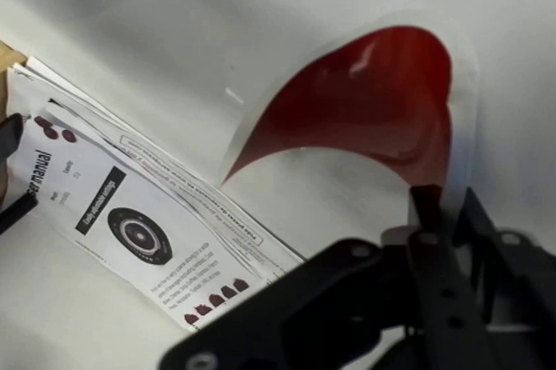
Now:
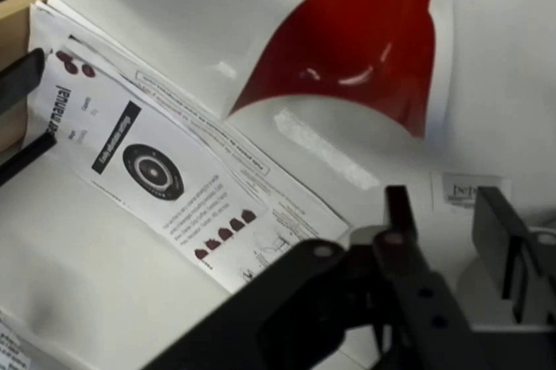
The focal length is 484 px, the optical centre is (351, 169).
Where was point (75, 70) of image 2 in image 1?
[55, 135]
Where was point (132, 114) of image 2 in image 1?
[117, 178]
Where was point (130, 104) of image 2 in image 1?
[115, 169]
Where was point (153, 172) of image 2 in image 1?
[140, 236]
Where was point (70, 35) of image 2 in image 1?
[50, 99]
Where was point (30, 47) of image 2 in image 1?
[8, 112]
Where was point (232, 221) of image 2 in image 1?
[223, 288]
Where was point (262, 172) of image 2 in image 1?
[255, 241]
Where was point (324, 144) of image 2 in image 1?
[322, 216]
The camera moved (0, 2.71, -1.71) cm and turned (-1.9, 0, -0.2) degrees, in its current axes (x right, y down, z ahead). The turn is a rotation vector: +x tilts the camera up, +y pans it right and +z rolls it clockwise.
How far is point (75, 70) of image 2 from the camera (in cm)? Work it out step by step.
Same point in image 1: (55, 135)
Lens distortion: small
Corrected for the turn = (55, 135) rotated by (1.9, 0, 0.2) degrees = (54, 118)
Disparity in y = 118 − 70 = 48 px
Pixels from centre = 118 − 169 = -51 px
Depth = (focal length × move down − pixels from centre × move ahead) ÷ disparity = (484 × 2.71 − (-51) × (-1.71)) ÷ 48 = (1311.64 − 87.21) ÷ 48 = 1224.43 ÷ 48 = 25.5 cm
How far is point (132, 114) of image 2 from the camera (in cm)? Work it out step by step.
Same point in image 1: (117, 178)
Lens distortion: small
Corrected for the turn = (117, 178) rotated by (1.9, 0, 0.2) degrees = (117, 161)
Disparity in y = 161 − 114 = 47 px
Pixels from centre = 161 − 169 = -8 px
Depth = (focal length × move down − pixels from centre × move ahead) ÷ disparity = (484 × 2.71 − (-8) × (-1.71)) ÷ 47 = (1311.64 − 13.68) ÷ 47 = 1297.96 ÷ 47 = 27.6 cm
